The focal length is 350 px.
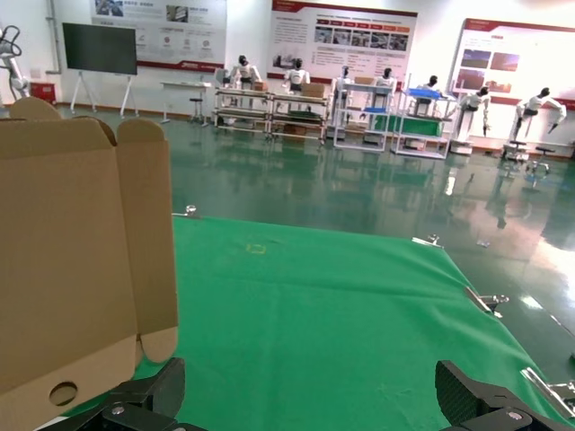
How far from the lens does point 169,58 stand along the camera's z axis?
5754mm

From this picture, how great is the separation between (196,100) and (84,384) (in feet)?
19.60

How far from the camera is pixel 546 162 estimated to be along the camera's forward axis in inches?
232.89

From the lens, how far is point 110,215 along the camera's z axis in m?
0.32

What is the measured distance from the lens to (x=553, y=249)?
3.09 meters

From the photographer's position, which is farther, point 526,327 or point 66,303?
point 526,327

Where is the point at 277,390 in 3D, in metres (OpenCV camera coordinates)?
(-0.014, 0.196, 0.398)

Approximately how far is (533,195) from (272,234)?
4738 millimetres

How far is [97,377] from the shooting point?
0.36 metres

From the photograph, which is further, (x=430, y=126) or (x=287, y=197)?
(x=430, y=126)

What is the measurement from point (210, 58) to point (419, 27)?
3.38 metres

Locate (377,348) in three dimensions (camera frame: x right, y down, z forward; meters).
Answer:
(0.121, 0.179, 0.480)

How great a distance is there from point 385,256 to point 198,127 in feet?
18.21

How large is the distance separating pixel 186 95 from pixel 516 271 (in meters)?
5.38

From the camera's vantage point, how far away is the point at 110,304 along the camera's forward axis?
1.162 feet

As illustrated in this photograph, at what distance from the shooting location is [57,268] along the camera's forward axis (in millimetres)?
306

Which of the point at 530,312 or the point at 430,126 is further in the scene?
the point at 430,126

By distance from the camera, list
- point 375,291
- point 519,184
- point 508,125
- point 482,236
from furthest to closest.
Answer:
point 508,125
point 519,184
point 482,236
point 375,291

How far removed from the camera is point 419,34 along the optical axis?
555.3 cm

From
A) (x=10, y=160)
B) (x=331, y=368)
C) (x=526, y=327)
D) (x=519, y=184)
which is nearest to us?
(x=10, y=160)

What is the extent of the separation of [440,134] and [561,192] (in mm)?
1785

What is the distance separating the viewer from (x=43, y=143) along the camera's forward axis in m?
0.27

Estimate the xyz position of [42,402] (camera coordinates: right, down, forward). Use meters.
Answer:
(-0.235, 0.176, 0.331)
